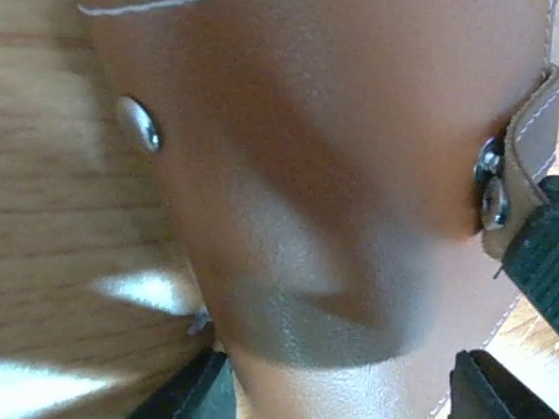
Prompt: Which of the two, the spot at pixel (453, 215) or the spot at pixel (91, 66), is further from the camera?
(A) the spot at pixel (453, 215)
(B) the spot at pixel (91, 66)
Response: (A)

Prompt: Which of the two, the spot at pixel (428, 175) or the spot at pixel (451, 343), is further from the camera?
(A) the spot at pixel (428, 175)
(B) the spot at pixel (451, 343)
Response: (B)

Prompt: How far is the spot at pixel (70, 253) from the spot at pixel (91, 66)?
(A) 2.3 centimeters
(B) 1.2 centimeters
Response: (A)

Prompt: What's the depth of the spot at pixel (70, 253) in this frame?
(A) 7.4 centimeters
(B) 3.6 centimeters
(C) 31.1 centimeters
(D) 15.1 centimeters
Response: (A)

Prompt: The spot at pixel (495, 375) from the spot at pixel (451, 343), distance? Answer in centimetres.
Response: 2.4 centimeters

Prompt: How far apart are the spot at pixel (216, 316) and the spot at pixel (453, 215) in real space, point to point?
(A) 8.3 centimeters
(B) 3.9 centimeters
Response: (B)

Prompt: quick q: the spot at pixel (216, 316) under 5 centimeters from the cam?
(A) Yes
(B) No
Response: (B)

